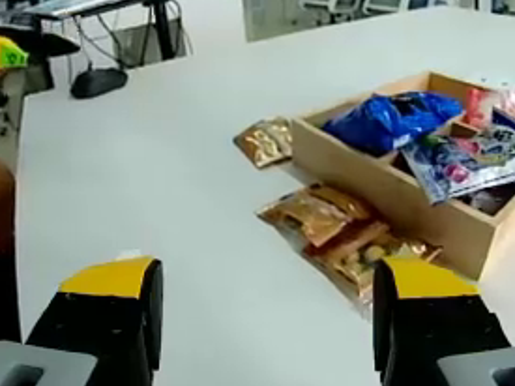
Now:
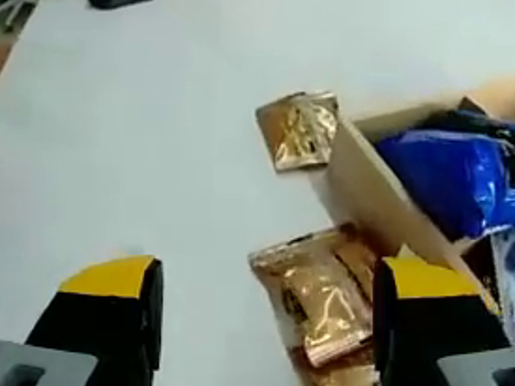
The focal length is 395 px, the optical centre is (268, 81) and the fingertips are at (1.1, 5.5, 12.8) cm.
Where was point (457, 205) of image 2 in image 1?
[376, 137]
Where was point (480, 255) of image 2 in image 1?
[399, 161]
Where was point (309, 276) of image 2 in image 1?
[298, 206]
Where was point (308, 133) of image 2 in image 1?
[273, 142]
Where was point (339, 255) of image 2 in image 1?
[315, 194]
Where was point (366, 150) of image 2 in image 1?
[314, 129]
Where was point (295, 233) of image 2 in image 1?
[281, 195]
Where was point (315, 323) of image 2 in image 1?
[308, 225]
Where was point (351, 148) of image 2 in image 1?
[304, 133]
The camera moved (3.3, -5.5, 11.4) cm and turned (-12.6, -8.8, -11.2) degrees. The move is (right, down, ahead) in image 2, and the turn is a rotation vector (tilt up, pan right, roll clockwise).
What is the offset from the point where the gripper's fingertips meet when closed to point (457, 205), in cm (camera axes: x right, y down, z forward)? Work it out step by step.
Match in image 1: (376, 137)
Lens distortion: too large to triangulate
Depth ≈ 14.5 cm
Right of the camera ≈ 7.9 cm
Down from the camera ≈ 5.1 cm
Offset = (right, down, depth) − fingertips = (7.9, 5.1, 14.5) − (1.1, 5.5, 12.8) = (6.8, -0.4, 1.7) cm
Between the fingers? no
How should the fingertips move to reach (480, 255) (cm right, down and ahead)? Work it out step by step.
Match in image 1: (399, 161)
Lens distortion: too large to triangulate
Depth ≈ 14.8 cm
Right of the camera ≈ 9.6 cm
Down from the camera ≈ 7.9 cm
Offset = (right, down, depth) − fingertips = (9.6, 7.9, 14.8) − (1.1, 5.5, 12.8) = (8.5, 2.4, 2.0) cm
Between the fingers? no
